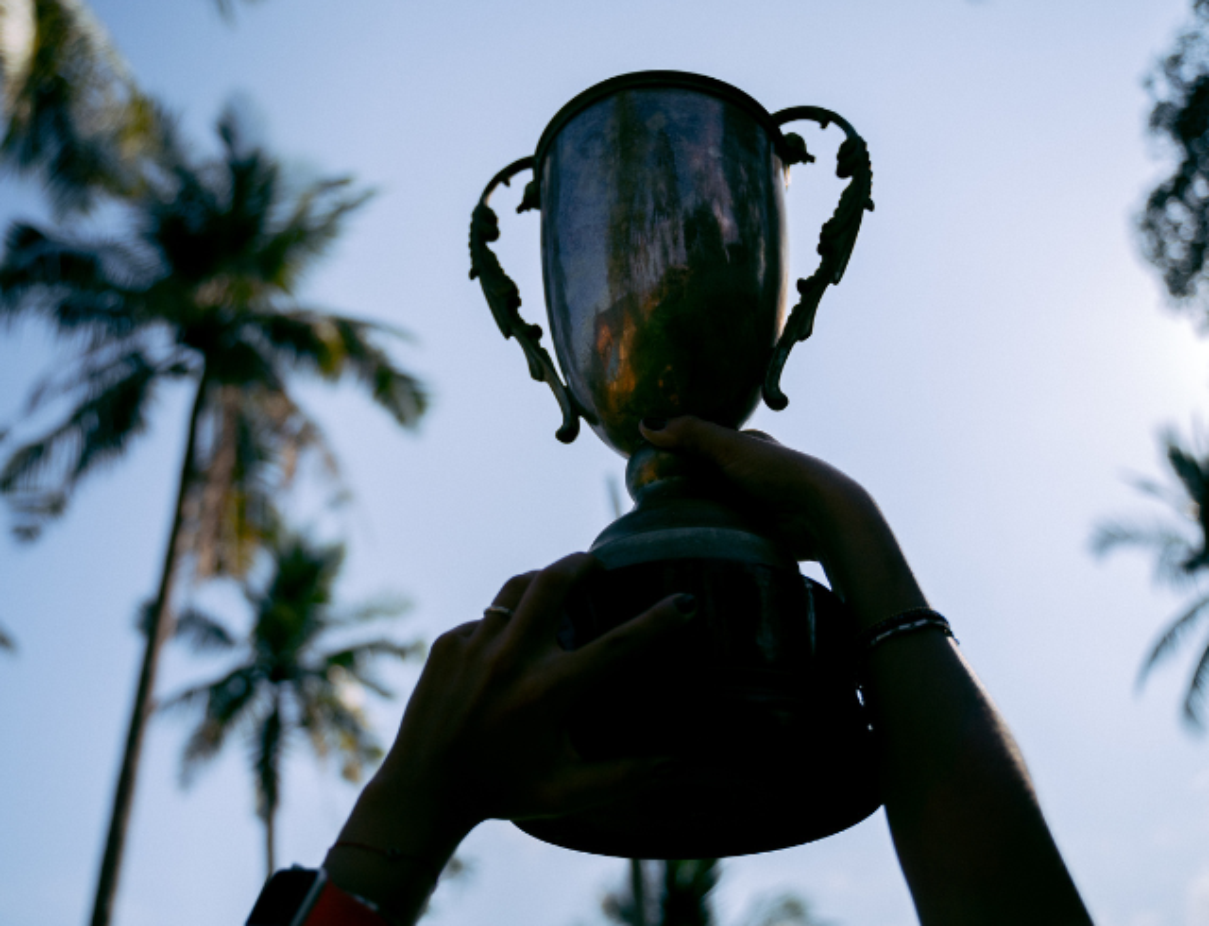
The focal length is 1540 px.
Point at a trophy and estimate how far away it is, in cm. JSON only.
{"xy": [709, 356], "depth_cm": 75.3}
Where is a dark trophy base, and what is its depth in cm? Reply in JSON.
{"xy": [718, 694], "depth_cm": 62.3}
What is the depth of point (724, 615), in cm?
64.7
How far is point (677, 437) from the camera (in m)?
0.73
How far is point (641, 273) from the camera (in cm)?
76.1
